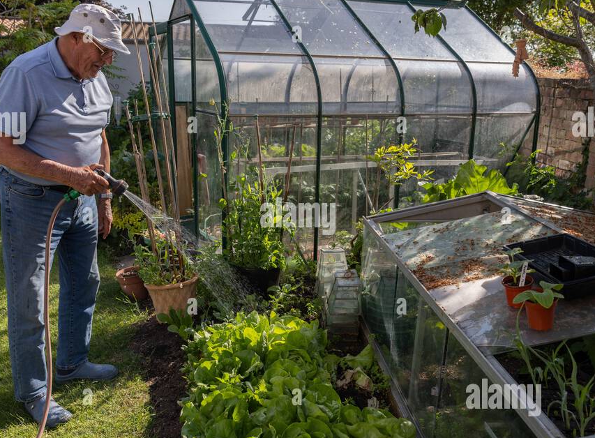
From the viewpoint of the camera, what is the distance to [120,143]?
7.20 meters

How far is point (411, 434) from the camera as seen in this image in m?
2.72

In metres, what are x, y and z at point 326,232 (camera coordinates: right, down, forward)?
(0.28, 0.13, 5.33)

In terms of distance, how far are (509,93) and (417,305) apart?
3673mm

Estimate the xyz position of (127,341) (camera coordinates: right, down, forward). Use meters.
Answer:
(-1.32, 0.95, 4.33)

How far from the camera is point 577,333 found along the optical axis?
217 centimetres

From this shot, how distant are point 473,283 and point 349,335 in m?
1.63

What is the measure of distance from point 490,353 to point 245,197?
9.19ft

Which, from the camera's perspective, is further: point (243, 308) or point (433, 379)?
point (243, 308)

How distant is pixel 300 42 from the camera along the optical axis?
17.3ft

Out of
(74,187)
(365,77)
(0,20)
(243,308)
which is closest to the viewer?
(74,187)

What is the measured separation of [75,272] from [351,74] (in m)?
3.01

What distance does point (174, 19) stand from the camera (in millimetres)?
5842

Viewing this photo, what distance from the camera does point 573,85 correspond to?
631 centimetres

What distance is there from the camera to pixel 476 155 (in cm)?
571

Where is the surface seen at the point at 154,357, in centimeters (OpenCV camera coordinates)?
(-104, 101, 404)

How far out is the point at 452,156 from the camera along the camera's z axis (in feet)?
18.3

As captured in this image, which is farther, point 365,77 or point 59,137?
point 365,77

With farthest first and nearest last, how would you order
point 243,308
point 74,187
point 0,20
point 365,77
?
1. point 0,20
2. point 365,77
3. point 243,308
4. point 74,187

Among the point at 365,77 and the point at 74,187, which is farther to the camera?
the point at 365,77

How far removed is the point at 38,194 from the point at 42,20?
609cm

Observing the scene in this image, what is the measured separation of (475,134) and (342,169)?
57.6 inches

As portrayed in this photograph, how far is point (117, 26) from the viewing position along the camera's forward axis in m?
3.26
